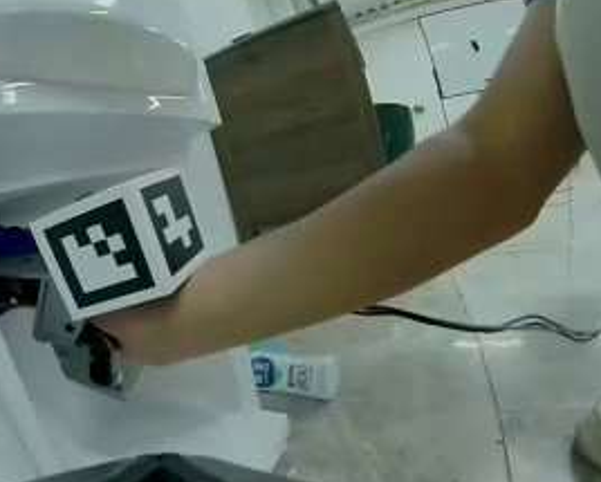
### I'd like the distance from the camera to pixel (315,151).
Approx. 978 millimetres

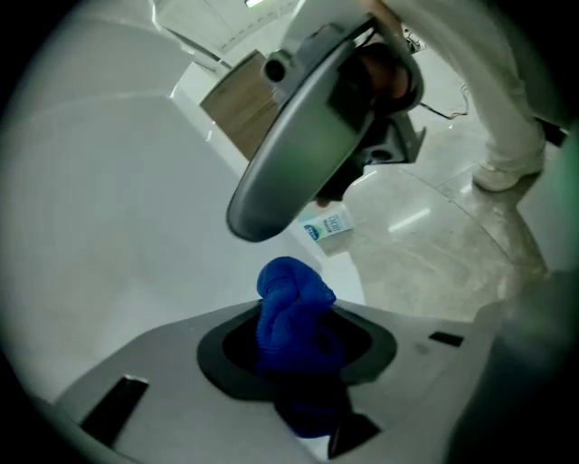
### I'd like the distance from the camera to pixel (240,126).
Approx. 610 millimetres

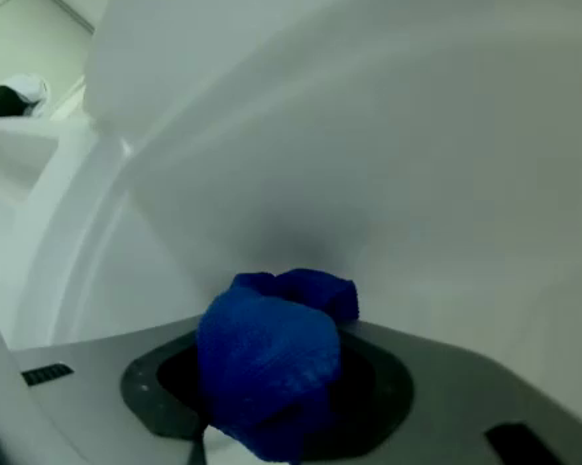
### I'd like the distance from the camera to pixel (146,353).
Approx. 57 millimetres

